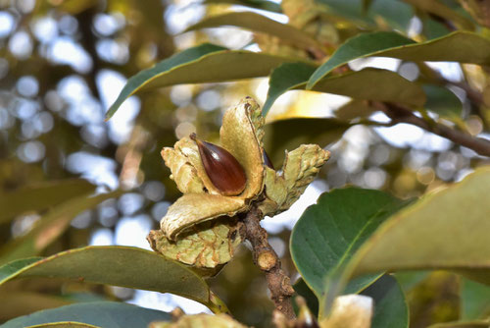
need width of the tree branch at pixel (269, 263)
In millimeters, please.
approximately 4 millimeters
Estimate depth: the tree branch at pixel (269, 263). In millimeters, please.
approximately 190 millimeters
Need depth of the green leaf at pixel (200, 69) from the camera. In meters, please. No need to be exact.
approximately 0.23 meters
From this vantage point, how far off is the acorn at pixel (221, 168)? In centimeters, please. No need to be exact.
approximately 19 centimeters
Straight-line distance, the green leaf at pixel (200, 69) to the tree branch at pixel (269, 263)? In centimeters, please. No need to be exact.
approximately 6 centimeters
